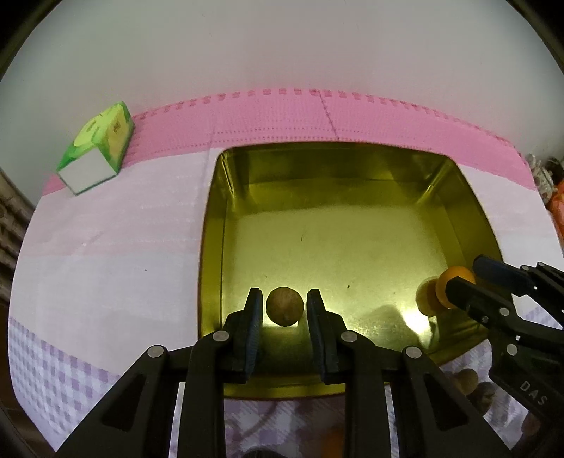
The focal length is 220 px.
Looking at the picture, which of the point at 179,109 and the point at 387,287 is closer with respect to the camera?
the point at 387,287

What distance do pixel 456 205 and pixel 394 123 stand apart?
173 millimetres

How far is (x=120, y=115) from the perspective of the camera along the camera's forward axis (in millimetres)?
223

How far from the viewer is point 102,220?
0.619 ft

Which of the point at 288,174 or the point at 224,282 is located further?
the point at 288,174

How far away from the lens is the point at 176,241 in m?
0.18

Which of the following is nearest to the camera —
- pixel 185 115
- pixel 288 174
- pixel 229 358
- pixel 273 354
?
pixel 229 358

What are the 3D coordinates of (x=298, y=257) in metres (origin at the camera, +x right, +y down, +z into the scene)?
(0.012, 0.015, 0.170)

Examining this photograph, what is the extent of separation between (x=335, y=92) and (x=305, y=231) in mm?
280

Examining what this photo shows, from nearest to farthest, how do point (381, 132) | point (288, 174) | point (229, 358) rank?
1. point (229, 358)
2. point (288, 174)
3. point (381, 132)

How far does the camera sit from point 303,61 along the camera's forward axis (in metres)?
0.26

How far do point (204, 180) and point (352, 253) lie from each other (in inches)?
6.33

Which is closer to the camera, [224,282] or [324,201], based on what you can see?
[224,282]

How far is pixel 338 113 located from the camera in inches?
10.69

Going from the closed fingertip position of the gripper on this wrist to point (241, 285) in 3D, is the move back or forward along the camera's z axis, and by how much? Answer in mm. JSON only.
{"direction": "forward", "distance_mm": 29}

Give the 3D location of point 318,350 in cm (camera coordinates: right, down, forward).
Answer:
(1.4, 4.5, 7.8)

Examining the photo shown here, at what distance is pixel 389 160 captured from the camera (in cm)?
17.9

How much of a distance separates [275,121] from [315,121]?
0.05 meters

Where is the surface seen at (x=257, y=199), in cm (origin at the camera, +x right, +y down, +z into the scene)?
(-2.3, -3.5, 19.6)

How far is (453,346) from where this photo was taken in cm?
12.2

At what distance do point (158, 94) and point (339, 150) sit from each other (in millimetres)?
346

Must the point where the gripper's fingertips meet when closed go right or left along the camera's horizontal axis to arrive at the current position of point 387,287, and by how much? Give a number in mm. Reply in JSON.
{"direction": "right", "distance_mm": 84}

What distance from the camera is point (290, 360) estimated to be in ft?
0.44

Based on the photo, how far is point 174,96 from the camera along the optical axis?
0.29 m

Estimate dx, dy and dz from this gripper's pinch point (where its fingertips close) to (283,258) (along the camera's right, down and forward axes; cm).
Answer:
(0.0, -1.9, 4.0)

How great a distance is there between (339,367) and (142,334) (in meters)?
0.16

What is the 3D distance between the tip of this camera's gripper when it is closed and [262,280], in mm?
35
